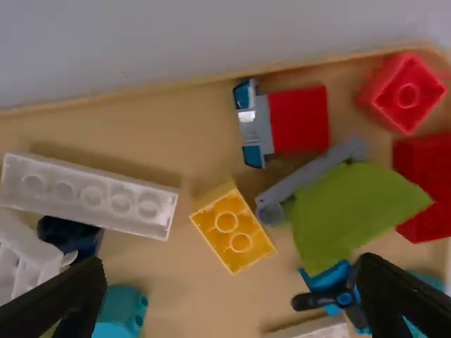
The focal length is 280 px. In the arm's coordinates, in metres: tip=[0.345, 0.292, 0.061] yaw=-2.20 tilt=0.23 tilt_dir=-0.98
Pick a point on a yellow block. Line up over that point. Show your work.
Yellow block: at (234, 233)
Where the gripper would land: (223, 203)
Offset right in the image ≈ 0.007 m
Offset up in the image ≈ -0.020 m
Image right, in the arm's axes = (cos(yaw), sin(yaw)) = (cos(-2.20), sin(-2.20)) = (-0.589, -0.808)
Image up, in the arm's axes = (-sin(yaw), cos(yaw)) = (0.808, -0.589)
Move = offset right * image right + offset up * image up = 0.007 * (-0.589, -0.808) + (-0.020) * (0.808, -0.589) = (-0.020, 0.006) m
Goal = tip + move = (0.345, 0.292) + (-0.020, 0.006) = (0.325, 0.298) m
Distance to move = sqrt((-0.020)^2 + 0.006^2) = 0.021 m
Lined up already (within 0.02 m)? 0.021 >= 0.02, so no
